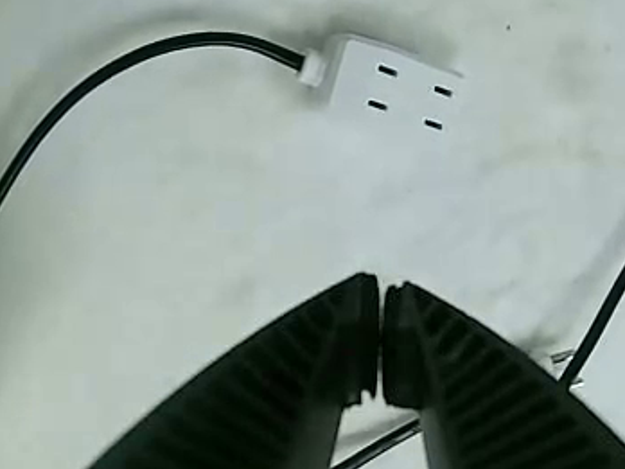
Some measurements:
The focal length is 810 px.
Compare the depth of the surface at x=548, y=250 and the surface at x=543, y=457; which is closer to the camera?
the surface at x=543, y=457

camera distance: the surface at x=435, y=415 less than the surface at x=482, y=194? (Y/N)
Y

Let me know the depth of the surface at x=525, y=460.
approx. 9.2 cm

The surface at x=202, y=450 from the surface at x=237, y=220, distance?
approx. 18.1 cm

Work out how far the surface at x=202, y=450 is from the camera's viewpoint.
approx. 9.8 cm

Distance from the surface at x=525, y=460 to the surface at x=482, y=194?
approx. 21.9 cm

